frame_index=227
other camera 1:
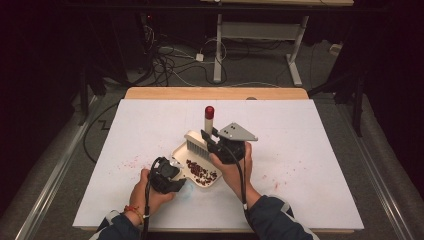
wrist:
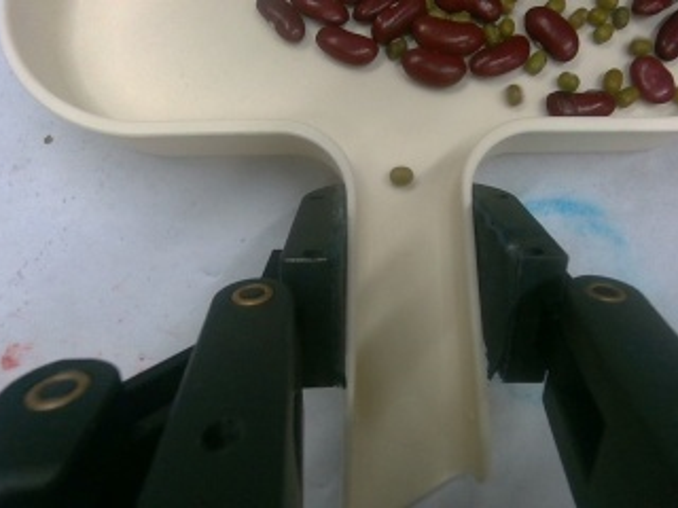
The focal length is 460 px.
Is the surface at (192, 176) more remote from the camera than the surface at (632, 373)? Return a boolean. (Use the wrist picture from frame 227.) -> True
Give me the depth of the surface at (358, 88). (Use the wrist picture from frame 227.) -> 10.5 centimetres
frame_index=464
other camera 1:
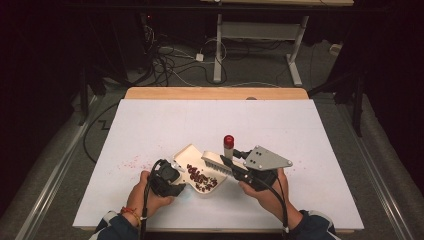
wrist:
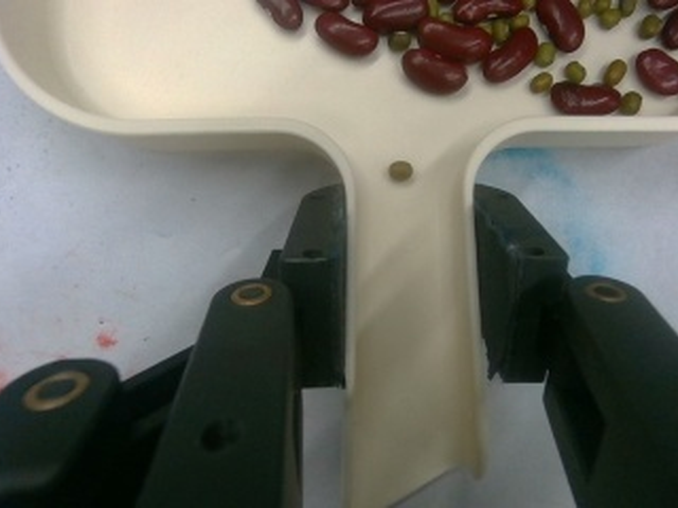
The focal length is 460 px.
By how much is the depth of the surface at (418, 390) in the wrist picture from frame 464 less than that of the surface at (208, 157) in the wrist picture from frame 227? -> 2.7 centimetres
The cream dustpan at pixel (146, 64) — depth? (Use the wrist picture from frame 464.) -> 10.9 centimetres
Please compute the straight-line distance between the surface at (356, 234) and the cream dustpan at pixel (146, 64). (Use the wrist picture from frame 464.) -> 6.2 centimetres
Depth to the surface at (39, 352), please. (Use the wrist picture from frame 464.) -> 11.6 centimetres
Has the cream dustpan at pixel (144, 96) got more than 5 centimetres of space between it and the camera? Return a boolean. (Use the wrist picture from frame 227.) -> True
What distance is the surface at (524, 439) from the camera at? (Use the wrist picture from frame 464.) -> 10.3 centimetres
